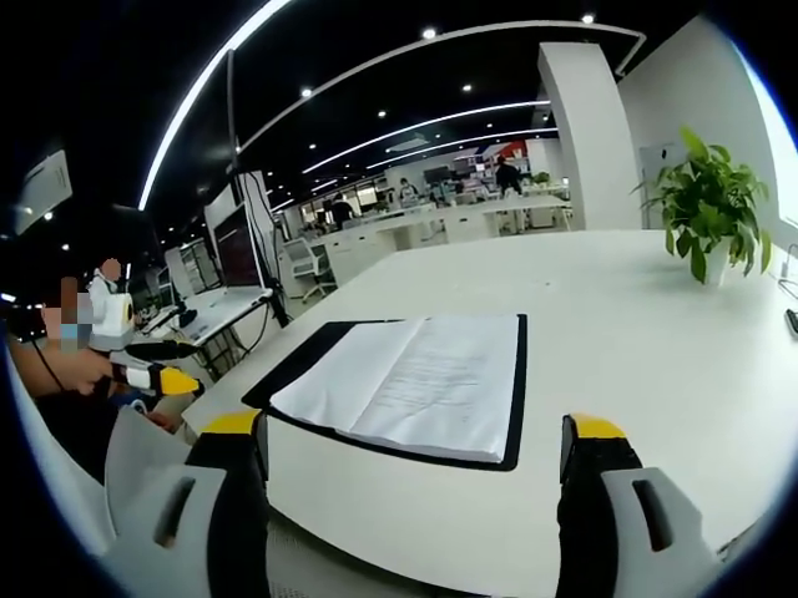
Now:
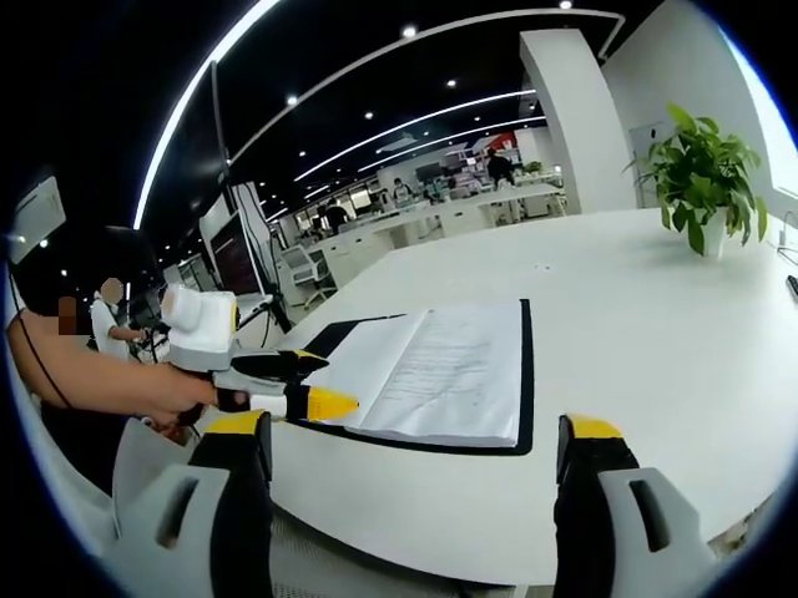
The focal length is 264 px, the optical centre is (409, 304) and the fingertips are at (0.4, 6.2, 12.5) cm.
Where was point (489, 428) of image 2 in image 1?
[476, 443]
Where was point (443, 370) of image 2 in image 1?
[436, 381]
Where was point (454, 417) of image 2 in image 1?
[443, 429]
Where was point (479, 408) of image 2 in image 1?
[468, 421]
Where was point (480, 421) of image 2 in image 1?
[469, 435]
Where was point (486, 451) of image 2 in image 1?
[473, 465]
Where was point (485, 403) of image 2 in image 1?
[475, 417]
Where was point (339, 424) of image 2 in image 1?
[330, 426]
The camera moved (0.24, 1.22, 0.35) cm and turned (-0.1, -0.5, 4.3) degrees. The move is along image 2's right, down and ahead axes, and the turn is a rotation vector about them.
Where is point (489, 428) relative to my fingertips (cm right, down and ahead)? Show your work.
Match in image 1: (476, 443)
Lens distortion: too large to triangulate
Estimated depth ≈ 23.4 cm
Right of the camera ≈ 7.9 cm
Down from the camera ≈ 12.4 cm
Offset = (right, down, depth) - fingertips = (7.9, 12.4, 23.4) - (0.4, 6.2, 12.5) = (7.5, 6.2, 10.9) cm
Between the fingers? no
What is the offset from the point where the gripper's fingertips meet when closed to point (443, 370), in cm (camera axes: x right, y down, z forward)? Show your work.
Match in image 1: (436, 381)
Lens distortion: small
Without the rotation = (436, 381) rotated by (0.1, 0.5, -4.3) degrees = (444, 378)
Shift in y = 378 - 370 = 8 px, too small to triangulate
Estimated depth ≈ 34.9 cm
Right of the camera ≈ 4.6 cm
Down from the camera ≈ 8.9 cm
Offset = (right, down, depth) - fingertips = (4.6, 8.9, 34.9) - (0.4, 6.2, 12.5) = (4.2, 2.7, 22.4) cm
Between the fingers? no
